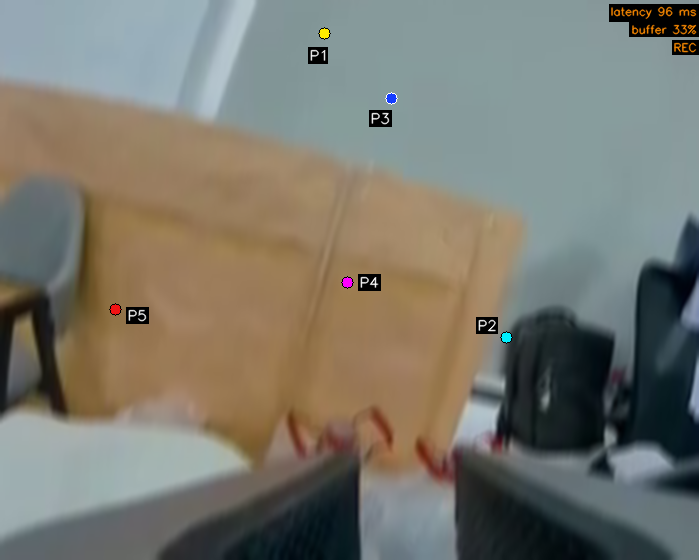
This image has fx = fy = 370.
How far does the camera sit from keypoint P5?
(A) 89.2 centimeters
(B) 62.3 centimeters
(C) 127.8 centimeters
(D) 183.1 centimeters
(A) 89.2 centimeters
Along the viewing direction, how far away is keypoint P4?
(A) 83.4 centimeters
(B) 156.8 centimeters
(A) 83.4 centimeters
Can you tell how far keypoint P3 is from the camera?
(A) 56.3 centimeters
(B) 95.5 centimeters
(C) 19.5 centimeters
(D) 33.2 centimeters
(B) 95.5 centimeters
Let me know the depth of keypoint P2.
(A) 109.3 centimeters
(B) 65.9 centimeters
(A) 109.3 centimeters
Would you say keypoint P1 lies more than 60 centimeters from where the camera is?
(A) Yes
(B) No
(A) Yes
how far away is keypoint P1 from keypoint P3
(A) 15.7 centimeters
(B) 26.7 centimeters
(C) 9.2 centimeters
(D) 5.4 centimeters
(B) 26.7 centimeters
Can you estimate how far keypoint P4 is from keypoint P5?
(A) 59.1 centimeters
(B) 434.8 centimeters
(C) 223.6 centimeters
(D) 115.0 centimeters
(A) 59.1 centimeters
